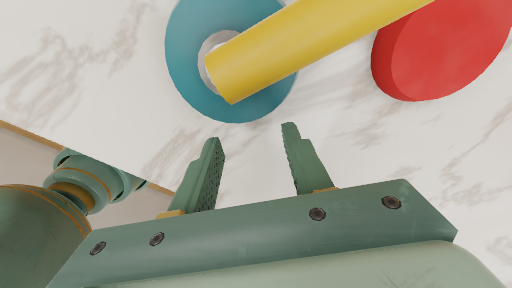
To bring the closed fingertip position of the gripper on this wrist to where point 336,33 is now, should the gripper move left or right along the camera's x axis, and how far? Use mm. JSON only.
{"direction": "right", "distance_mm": 32}

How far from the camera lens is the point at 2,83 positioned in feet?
0.62

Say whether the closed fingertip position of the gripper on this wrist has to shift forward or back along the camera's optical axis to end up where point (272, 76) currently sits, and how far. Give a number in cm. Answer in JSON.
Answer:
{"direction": "back", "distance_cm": 7.4}

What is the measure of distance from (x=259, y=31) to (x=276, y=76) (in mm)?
17

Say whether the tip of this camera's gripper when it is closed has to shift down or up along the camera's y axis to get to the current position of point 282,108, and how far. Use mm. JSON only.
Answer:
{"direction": "up", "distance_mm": 35}

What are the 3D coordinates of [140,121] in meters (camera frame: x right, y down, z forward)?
(-0.125, -0.024, 0.212)

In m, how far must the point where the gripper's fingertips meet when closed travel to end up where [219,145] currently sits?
0.03

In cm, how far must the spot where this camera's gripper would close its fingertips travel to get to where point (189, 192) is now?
6.8

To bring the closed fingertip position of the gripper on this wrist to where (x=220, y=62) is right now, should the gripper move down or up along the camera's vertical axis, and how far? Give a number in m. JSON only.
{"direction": "up", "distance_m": 0.029}

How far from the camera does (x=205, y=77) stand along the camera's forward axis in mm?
122

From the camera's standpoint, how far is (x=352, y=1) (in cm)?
6.5

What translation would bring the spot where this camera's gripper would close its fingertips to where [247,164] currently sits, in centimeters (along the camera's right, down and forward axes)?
(-0.7, 2.8, 8.9)

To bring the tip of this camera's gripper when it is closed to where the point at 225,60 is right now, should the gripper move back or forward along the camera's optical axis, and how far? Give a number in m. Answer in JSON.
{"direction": "back", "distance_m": 0.078}

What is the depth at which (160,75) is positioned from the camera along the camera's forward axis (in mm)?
188

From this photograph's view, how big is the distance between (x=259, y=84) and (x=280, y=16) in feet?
0.08

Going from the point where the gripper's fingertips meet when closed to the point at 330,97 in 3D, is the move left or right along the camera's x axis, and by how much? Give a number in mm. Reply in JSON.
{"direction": "right", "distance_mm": 79}

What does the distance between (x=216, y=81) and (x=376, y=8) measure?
0.06 m

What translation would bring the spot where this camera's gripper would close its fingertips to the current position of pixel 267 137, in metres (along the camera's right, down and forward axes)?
(0.016, -0.005, 0.070)

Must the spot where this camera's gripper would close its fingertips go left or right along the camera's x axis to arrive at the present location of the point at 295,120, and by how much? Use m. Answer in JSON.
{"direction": "right", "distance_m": 0.046}

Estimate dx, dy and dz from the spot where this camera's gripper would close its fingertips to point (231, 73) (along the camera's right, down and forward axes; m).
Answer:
(-0.006, -0.025, -0.077)
